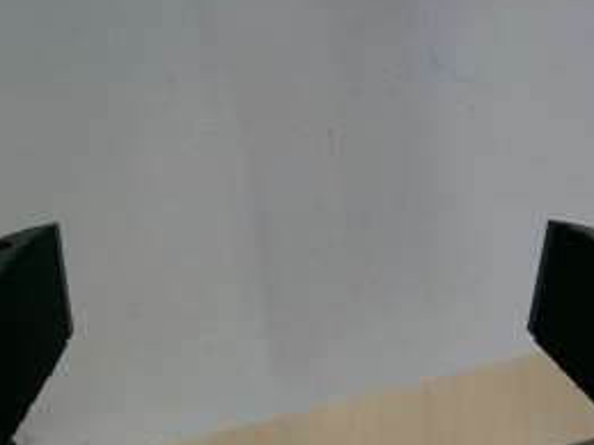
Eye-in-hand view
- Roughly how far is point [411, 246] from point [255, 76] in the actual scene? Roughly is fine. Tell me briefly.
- Straight line: 142mm.
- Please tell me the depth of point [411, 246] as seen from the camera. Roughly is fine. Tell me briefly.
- Point [411, 246] sits about 320mm away.
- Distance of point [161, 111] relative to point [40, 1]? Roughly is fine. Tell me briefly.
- It comes to 80mm.
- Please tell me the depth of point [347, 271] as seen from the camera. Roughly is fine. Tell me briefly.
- 316mm from the camera.
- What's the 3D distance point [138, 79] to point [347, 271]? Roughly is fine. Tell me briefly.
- About 168mm.
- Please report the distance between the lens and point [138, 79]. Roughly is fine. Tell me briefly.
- The depth is 253mm.
